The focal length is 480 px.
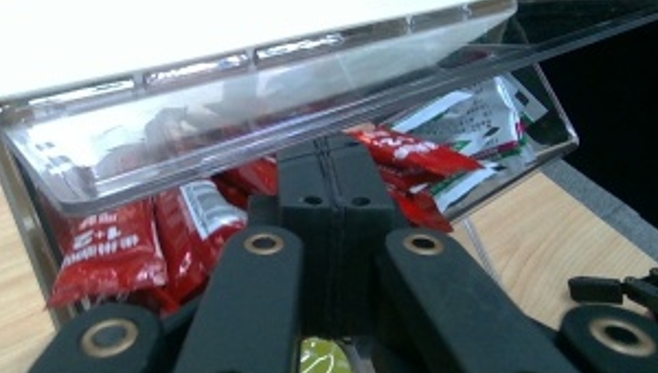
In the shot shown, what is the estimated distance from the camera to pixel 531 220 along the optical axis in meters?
0.537

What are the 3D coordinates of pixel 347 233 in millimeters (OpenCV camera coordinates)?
(3, 9, 89)

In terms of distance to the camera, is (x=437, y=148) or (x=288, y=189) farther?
(x=437, y=148)

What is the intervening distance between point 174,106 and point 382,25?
0.113 metres

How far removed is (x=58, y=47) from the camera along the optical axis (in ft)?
0.475

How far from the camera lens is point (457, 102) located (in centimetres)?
24.5

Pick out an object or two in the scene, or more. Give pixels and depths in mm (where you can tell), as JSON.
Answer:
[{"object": "clear plastic hinged lid", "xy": [281, 102]}, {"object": "red packets", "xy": [112, 244], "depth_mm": 119}]

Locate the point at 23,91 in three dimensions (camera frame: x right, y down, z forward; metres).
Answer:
(-0.088, -0.027, 0.129)

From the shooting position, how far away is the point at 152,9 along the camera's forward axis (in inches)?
6.82

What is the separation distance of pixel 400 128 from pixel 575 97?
127.0 centimetres

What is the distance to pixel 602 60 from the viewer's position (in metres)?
1.222

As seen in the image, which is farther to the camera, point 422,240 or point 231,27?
point 231,27

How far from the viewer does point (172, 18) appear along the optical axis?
17.2 cm

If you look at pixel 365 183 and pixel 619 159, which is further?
pixel 619 159

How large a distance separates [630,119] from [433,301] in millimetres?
1392

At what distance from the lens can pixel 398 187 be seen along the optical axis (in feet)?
0.538

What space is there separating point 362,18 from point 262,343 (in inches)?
7.09

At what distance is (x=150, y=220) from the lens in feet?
0.447
